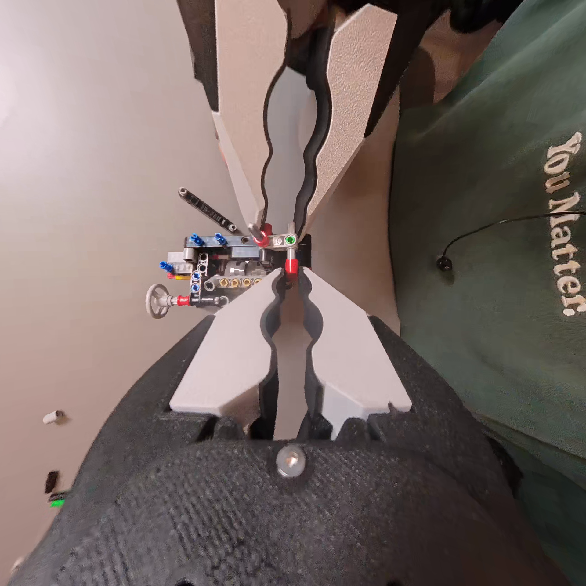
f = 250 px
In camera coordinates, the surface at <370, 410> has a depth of 0.064 metres.
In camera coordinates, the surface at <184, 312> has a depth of 0.226 metres.
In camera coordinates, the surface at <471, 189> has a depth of 0.220 metres.
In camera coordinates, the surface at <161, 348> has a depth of 0.222 metres.
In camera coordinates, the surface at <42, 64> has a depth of 0.171 metres.
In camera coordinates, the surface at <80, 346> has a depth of 0.199 metres.
